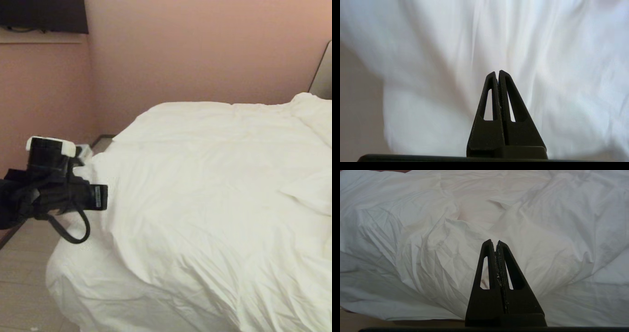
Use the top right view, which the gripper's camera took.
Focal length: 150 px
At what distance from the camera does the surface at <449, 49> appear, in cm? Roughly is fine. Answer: 23 cm
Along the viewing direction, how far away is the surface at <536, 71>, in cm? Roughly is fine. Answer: 23 cm
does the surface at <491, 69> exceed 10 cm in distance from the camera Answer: yes
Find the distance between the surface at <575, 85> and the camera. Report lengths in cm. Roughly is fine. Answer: 23 cm
